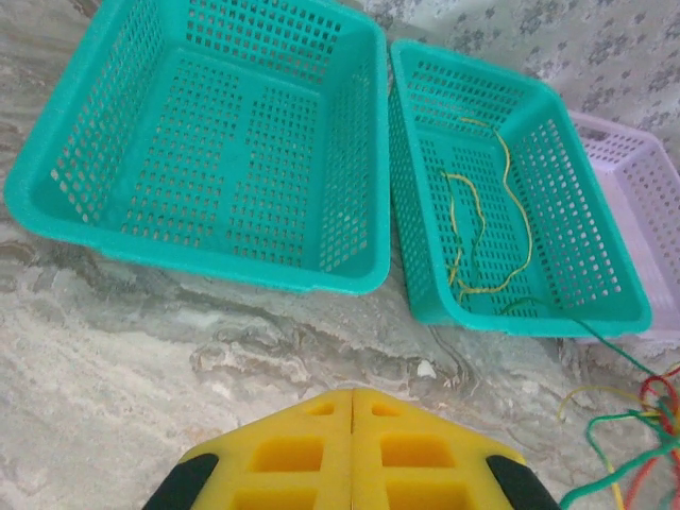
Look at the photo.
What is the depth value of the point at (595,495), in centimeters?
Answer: Roughly 42.9 cm
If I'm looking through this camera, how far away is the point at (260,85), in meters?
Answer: Roughly 0.509 m
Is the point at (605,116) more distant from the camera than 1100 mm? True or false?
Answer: False
